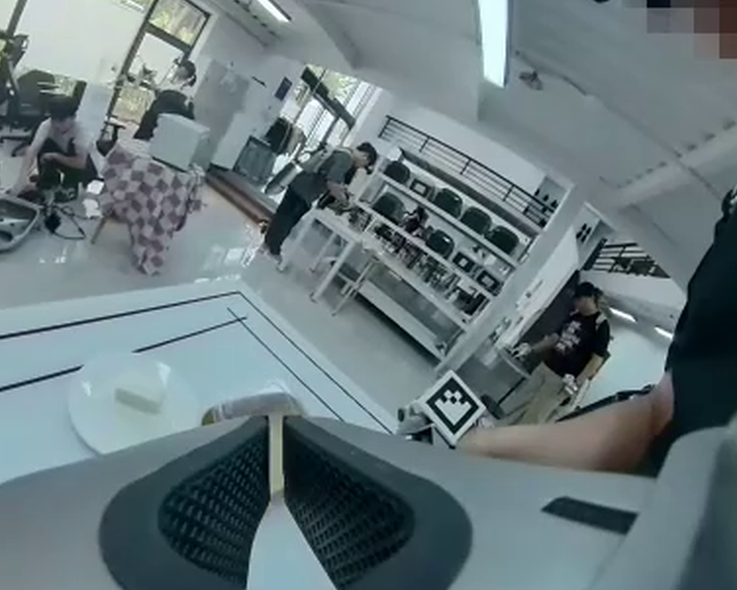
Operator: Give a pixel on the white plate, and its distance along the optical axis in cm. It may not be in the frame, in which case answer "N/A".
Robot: [93, 418], 22 centimeters
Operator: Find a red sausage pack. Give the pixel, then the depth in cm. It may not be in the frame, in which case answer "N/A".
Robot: N/A
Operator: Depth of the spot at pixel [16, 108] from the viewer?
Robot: roughly 123 centimeters
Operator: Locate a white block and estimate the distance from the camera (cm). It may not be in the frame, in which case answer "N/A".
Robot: [136, 391], 27 centimeters
